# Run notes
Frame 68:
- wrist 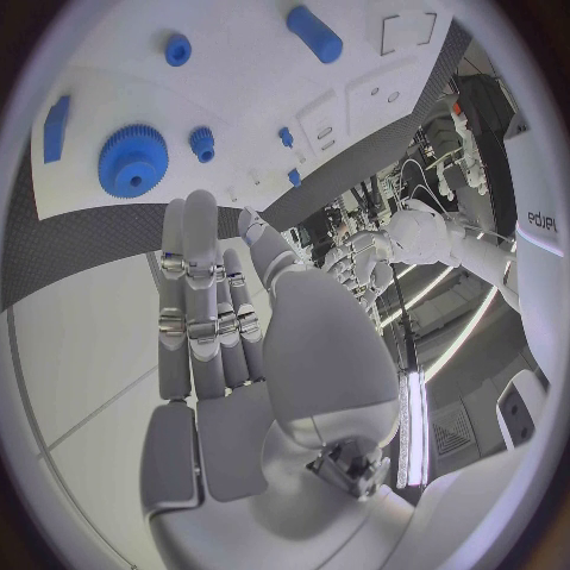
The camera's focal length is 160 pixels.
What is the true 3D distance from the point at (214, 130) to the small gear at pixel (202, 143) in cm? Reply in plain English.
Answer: My estimate is 2.3 cm.
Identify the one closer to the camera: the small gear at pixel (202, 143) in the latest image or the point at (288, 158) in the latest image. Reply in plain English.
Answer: The closer one is the small gear at pixel (202, 143) in the latest image.
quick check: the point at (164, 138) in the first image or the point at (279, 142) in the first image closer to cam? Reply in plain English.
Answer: The point at (164, 138) in the first image.
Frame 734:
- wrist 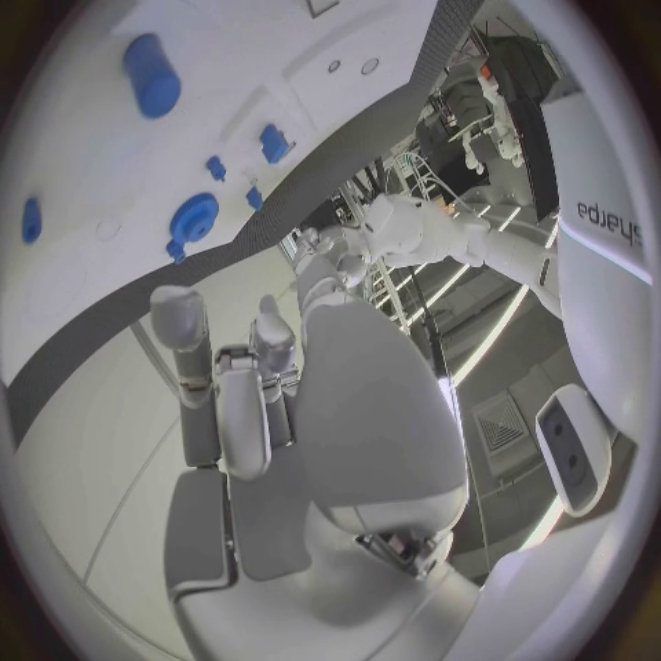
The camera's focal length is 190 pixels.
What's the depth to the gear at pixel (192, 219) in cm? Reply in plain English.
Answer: Somewhere near 16.2 cm.
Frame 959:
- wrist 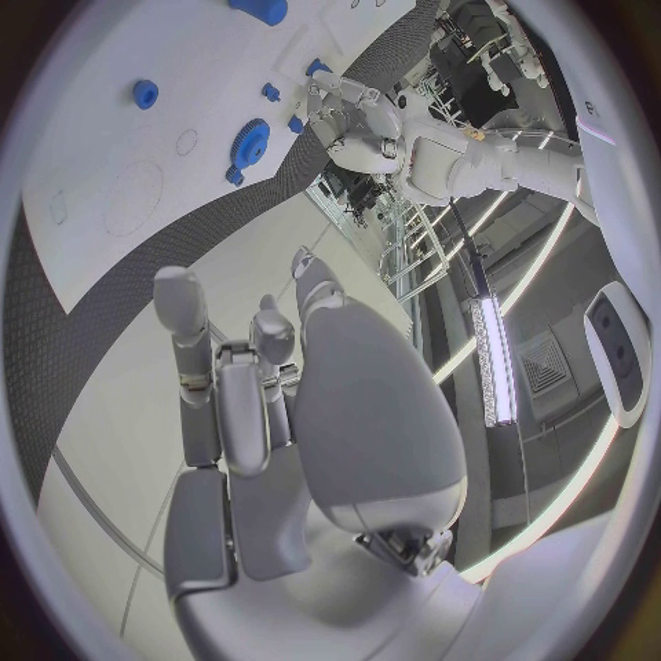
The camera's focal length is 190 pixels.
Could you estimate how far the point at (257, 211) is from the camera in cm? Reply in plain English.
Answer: About 46.2 cm from the camera.
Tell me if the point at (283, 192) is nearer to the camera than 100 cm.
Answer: yes
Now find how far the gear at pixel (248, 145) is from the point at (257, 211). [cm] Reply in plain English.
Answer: The distance is about 30.3 cm.
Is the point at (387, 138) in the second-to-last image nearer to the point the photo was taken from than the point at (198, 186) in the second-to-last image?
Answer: no
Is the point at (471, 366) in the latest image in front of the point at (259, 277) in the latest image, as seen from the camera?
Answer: no
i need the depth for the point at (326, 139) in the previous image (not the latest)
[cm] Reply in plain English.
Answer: The point at (326, 139) in the previous image (not the latest) sits about 24.8 cm away.
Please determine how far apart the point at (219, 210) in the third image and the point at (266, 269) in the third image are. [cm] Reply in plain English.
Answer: I get 86.7 cm.
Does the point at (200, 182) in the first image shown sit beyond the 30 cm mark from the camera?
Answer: no
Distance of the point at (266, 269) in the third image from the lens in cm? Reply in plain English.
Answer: Looks like 111.6 cm.
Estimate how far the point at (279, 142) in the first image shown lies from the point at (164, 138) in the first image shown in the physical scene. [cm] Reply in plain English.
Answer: Estimated: 14.3 cm.
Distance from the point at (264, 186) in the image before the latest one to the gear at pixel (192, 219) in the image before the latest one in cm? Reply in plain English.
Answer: Close to 13.4 cm.
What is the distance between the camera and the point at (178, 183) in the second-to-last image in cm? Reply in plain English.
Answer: 11.7 cm, roughly.
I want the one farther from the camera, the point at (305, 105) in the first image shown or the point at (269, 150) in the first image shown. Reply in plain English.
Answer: The more distant is the point at (269, 150) in the first image shown.
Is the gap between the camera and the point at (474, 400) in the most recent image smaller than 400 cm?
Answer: yes
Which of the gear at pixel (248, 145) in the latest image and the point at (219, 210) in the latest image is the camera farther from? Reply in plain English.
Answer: It would be the point at (219, 210) in the latest image.
